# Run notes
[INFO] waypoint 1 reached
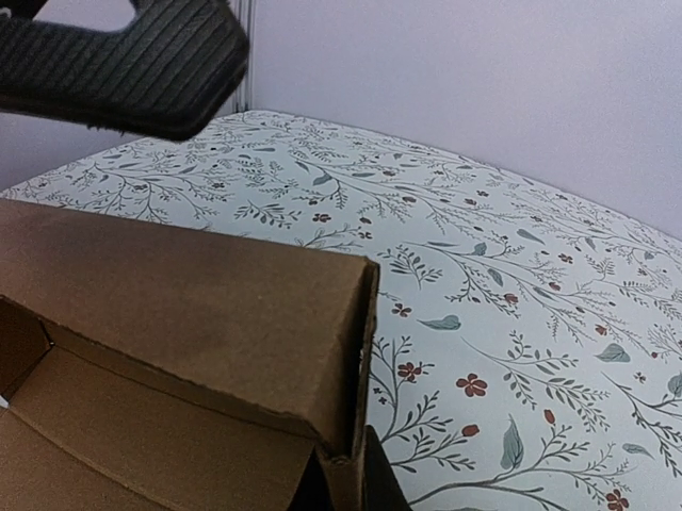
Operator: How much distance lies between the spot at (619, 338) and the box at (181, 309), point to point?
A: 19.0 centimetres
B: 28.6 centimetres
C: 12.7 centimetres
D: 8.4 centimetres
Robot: B: 28.6 centimetres
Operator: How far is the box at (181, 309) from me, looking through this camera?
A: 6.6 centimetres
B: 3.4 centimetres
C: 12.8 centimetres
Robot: A: 6.6 centimetres
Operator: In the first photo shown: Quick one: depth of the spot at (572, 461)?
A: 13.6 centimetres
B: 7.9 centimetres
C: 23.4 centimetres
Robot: A: 13.6 centimetres
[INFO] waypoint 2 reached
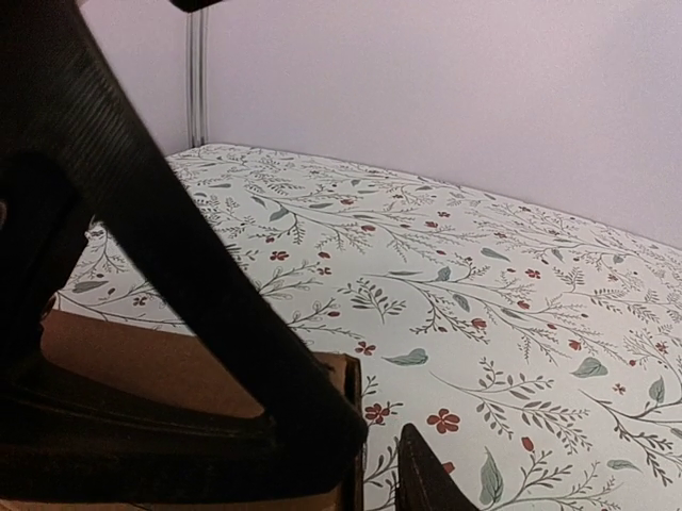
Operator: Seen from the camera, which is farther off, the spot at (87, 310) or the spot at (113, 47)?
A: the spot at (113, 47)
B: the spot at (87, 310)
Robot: A: the spot at (113, 47)
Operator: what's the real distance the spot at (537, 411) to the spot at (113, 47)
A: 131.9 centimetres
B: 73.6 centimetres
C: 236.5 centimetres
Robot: B: 73.6 centimetres
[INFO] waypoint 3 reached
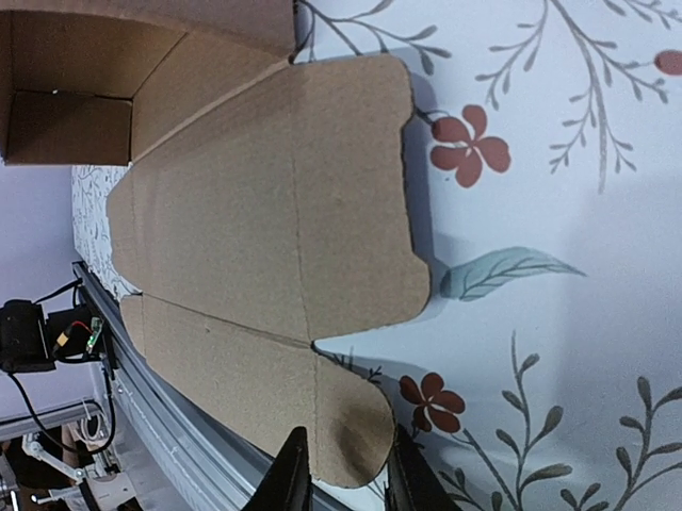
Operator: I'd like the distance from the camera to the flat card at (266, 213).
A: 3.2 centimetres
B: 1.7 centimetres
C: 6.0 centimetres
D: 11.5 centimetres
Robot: D: 11.5 centimetres
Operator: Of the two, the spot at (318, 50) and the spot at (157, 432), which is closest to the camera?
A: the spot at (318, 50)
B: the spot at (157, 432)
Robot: A: the spot at (318, 50)
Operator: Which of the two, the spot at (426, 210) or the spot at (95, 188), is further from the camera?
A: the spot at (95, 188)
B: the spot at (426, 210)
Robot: A: the spot at (95, 188)
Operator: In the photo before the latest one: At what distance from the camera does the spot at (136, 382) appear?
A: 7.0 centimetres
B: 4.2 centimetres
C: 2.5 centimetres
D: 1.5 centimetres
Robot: A: 7.0 centimetres
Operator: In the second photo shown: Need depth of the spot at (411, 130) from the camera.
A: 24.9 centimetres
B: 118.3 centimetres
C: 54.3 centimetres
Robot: C: 54.3 centimetres
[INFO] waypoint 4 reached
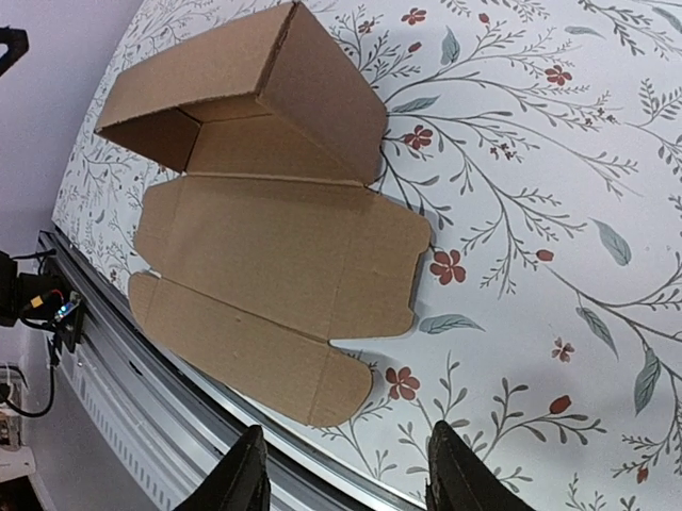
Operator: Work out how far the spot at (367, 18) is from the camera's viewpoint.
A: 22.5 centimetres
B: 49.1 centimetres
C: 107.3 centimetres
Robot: A: 22.5 centimetres
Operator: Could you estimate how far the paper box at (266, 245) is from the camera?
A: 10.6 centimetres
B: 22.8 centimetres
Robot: B: 22.8 centimetres
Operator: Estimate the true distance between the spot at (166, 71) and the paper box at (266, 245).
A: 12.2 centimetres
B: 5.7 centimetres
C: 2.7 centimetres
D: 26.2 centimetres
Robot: A: 12.2 centimetres
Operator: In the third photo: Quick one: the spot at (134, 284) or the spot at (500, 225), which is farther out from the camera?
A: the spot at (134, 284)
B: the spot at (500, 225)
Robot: A: the spot at (134, 284)
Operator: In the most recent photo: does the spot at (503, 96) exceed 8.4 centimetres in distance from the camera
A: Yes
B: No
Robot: A: Yes
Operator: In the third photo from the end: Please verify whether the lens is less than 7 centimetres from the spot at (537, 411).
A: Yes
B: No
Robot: B: No
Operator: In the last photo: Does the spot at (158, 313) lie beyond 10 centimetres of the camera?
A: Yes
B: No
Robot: A: Yes
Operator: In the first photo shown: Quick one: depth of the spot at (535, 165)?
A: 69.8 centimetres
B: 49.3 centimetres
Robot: B: 49.3 centimetres
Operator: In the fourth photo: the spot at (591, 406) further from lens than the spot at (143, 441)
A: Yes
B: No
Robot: B: No
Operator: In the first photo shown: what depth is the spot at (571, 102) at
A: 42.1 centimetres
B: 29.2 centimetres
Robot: A: 42.1 centimetres
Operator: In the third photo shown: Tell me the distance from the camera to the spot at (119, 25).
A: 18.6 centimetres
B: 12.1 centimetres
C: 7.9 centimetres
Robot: B: 12.1 centimetres
